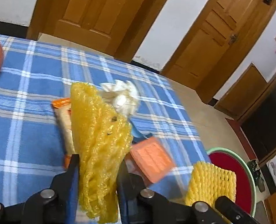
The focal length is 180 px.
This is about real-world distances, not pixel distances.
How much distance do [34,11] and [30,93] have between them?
131.6cm

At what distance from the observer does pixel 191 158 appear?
29.7 cm

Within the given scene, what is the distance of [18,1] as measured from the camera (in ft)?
3.125

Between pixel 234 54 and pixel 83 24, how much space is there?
6.045 ft

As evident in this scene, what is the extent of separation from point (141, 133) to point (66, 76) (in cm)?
14.9

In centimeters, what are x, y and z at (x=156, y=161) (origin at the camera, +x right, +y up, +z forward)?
(2.1, -5.1, 18.2)

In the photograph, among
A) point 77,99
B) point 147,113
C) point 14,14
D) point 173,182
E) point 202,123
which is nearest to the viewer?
point 77,99

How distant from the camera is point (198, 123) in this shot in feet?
5.962

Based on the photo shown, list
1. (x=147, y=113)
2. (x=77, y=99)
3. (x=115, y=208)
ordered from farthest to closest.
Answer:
(x=147, y=113)
(x=77, y=99)
(x=115, y=208)

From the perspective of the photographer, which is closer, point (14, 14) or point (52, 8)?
point (14, 14)

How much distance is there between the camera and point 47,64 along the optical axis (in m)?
0.261

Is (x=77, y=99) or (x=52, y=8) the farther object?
(x=52, y=8)

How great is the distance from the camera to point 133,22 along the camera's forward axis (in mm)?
1532

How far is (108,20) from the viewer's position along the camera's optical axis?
1.515 meters

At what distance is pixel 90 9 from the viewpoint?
139.1 cm

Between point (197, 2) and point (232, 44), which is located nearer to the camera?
point (197, 2)

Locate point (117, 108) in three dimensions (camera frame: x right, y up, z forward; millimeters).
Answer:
(-22, 4, 195)

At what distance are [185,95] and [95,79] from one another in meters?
1.928

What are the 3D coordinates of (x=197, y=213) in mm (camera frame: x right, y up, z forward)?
(28, -42, 65)

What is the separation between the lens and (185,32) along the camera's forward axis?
155.5 centimetres

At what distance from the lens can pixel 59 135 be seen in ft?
0.615

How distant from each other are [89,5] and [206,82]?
1.767 m

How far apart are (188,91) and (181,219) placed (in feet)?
7.649
